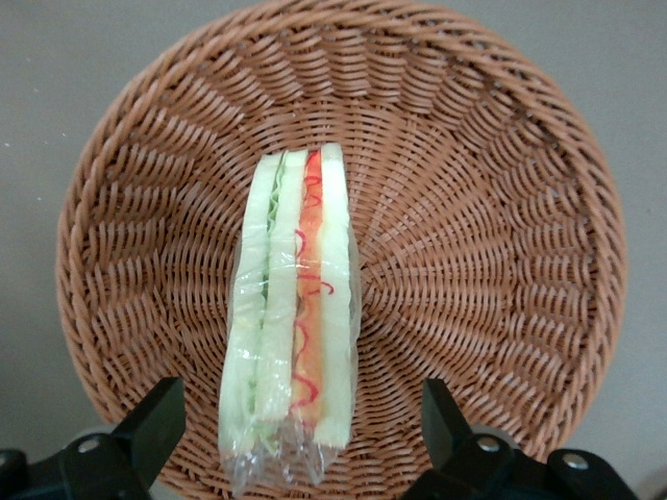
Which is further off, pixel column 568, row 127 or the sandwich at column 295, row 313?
pixel column 568, row 127
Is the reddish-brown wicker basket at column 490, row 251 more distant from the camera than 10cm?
yes
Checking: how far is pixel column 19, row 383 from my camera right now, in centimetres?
about 27.3cm
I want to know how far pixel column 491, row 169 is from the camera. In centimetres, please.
about 23.6cm
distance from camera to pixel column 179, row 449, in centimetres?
about 23.5cm
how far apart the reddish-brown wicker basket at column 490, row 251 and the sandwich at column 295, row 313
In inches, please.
about 5.6in
